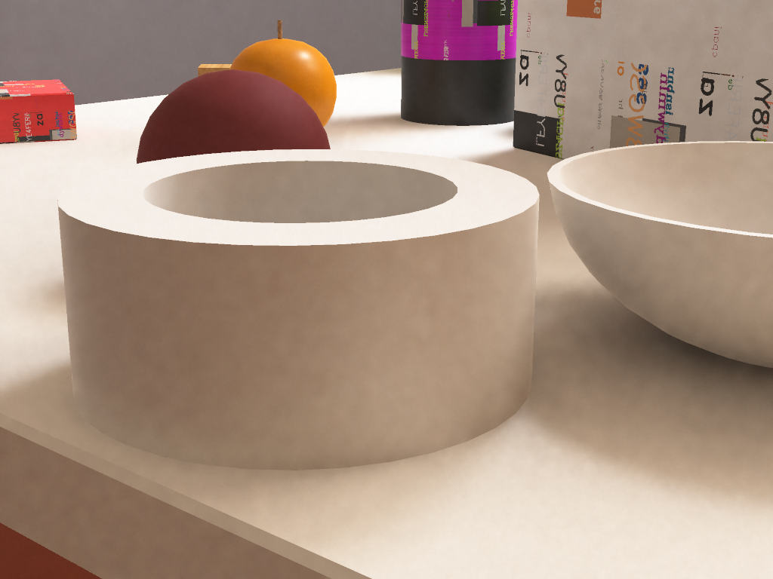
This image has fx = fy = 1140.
From the camera's point of view, is the point at (703,291) or the point at (597,556) farther away?
the point at (703,291)
Who's closer to the camera, the point at (714,562) or the point at (116,78)?
the point at (714,562)
How far away from the viewer does the point at (329,66) sit?
63.2 cm
How far does the camera sit from the point at (133,234)?
23.2 cm
distance the point at (703,291) and the point at (714,562)
8.2 cm
